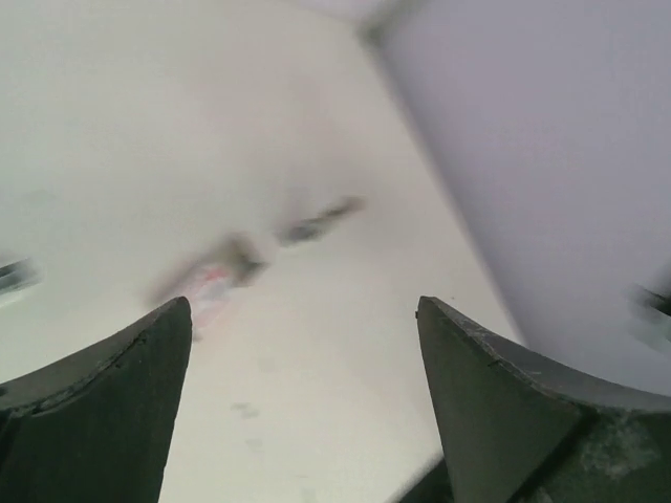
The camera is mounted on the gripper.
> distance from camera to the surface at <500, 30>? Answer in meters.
It's about 0.78 m away.
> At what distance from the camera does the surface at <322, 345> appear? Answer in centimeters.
It's about 46 cm away.
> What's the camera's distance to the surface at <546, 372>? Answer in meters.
The surface at <546, 372> sits about 0.09 m away.
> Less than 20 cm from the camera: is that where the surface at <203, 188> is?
no
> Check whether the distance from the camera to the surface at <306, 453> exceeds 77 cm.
no
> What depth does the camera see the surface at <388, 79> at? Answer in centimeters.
86 cm from the camera.
